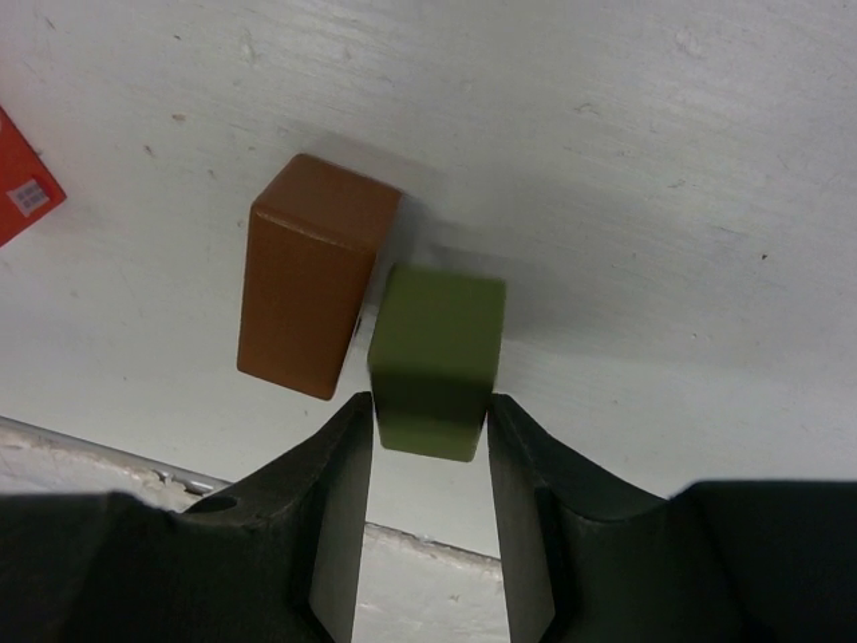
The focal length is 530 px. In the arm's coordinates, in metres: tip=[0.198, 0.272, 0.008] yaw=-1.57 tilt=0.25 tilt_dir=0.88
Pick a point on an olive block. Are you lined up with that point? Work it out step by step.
Olive block: at (435, 355)
Where the gripper would land: (434, 393)
Offset right in the picture: about 0.003 m
Offset up in the picture: about 0.028 m
Picture right, in the arm's axes = (cos(yaw), sin(yaw)) = (cos(-1.57), sin(-1.57)) = (0.001, -1.000)
Picture up, in the arm's axes = (-sin(yaw), cos(yaw)) = (1.000, 0.001)
Move = offset right * picture right + offset up * picture up = 0.003 * (0.001, -1.000) + 0.028 * (1.000, 0.001) = (0.028, -0.003) m
New position = tip + move = (0.198, 0.272) + (0.028, -0.003) = (0.226, 0.269) m
Distance to move = sqrt(0.028^2 + (-0.003)^2) = 0.028 m
Lined up (within 0.02 m)? 0.028 >= 0.02, so no
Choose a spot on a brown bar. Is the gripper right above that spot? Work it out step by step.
Brown bar: at (315, 275)
Where the gripper would land: (434, 393)
Offset right in the picture: about -0.029 m
Offset up in the picture: about 0.038 m
Picture right, in the arm's axes = (cos(yaw), sin(yaw)) = (cos(-1.57), sin(-1.57)) = (0.001, -1.000)
Picture up, in the arm's axes = (-sin(yaw), cos(yaw)) = (1.000, 0.001)
Move = offset right * picture right + offset up * picture up = -0.029 * (0.001, -1.000) + 0.038 * (1.000, 0.001) = (0.038, 0.029) m
New position = tip + move = (0.198, 0.272) + (0.038, 0.029) = (0.236, 0.301) m
Distance to move = sqrt(0.038^2 + 0.029^2) = 0.048 m
Lined up (within 0.02 m)? 0.048 >= 0.02, so no
